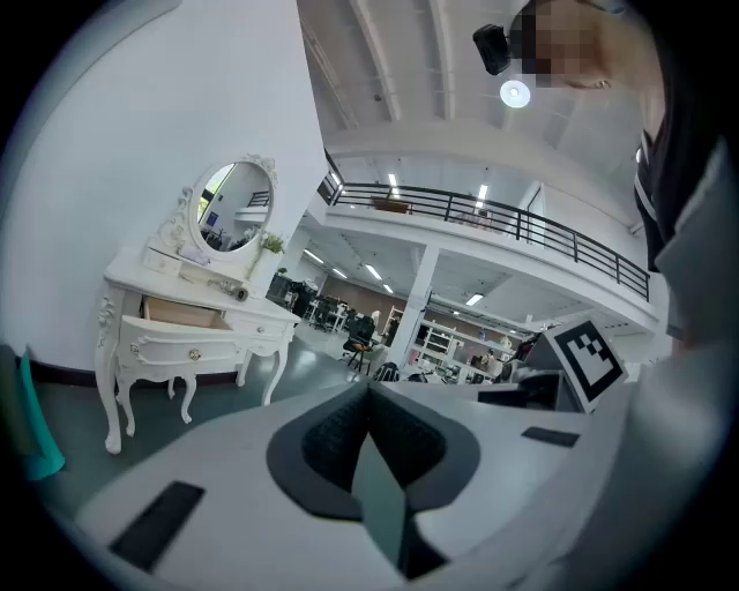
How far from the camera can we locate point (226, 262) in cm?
86.4

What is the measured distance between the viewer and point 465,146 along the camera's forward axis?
2964 mm

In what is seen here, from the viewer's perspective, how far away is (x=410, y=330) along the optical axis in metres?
2.486

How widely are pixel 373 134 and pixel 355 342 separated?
5270mm

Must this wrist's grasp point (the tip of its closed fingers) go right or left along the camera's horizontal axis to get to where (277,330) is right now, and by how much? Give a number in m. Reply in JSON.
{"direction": "left", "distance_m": 0.505}

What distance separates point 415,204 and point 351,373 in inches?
132.21

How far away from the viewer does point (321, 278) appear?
5.348 m

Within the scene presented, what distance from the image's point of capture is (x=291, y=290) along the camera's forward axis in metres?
4.332

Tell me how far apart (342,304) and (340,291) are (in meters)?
0.416

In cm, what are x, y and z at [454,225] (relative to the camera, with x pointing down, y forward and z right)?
(-108.9, 261.6, 143.5)

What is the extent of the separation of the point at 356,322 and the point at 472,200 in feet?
11.392

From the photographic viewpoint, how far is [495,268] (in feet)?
8.023

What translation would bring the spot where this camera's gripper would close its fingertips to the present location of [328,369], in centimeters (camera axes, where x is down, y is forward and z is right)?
(113.5, 234.1, -59.9)

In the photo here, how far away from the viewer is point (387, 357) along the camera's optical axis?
2.503m

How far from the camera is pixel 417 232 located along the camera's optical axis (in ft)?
9.319

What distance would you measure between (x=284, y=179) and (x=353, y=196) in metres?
2.998

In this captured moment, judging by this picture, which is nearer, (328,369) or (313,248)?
(328,369)

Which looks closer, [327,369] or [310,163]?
[310,163]

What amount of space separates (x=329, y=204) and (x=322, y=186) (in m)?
0.437

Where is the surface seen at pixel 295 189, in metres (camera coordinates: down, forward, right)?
(-0.759, 1.140, -0.544)

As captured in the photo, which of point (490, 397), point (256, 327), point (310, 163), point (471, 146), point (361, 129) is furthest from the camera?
point (361, 129)

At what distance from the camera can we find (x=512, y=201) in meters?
3.556

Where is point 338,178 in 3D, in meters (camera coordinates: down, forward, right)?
(-2.656, 3.645, -0.678)

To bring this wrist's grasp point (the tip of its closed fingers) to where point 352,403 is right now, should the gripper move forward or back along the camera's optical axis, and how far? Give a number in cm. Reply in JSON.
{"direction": "back", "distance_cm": 2.4}

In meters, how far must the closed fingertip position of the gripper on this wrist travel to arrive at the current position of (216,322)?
0.799

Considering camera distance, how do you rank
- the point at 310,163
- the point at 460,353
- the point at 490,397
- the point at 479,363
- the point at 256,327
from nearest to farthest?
the point at 490,397
the point at 256,327
the point at 310,163
the point at 479,363
the point at 460,353
